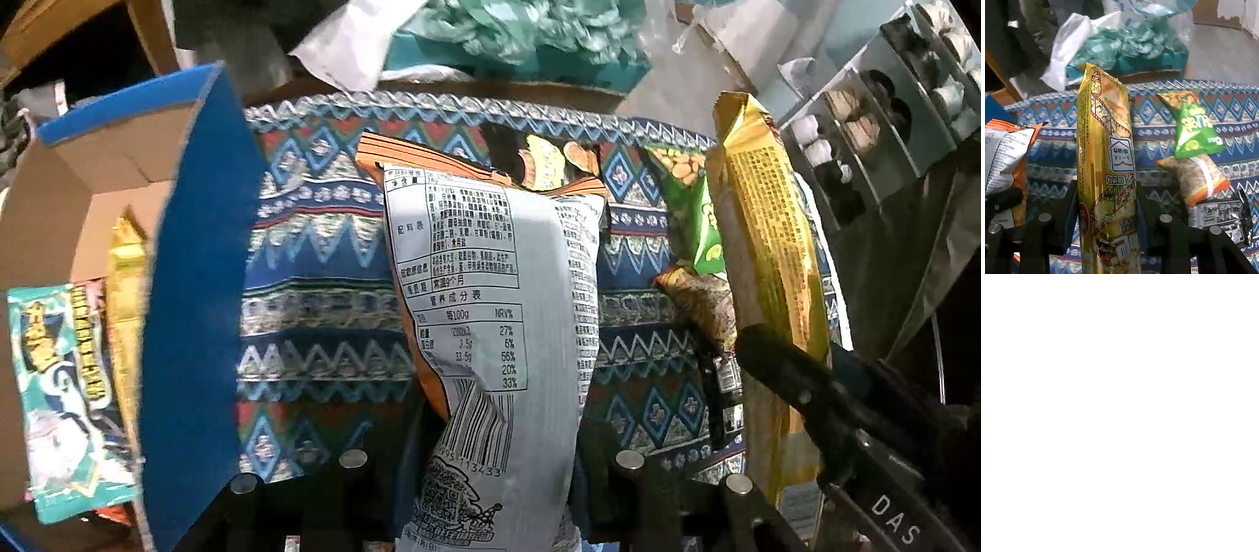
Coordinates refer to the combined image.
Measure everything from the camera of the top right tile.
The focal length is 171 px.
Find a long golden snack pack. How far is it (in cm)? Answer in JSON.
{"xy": [1107, 175], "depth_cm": 9.9}
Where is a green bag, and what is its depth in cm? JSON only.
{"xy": [1194, 133], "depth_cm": 22.3}
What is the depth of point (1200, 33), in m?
1.000
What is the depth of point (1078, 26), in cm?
41.1
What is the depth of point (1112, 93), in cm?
12.2
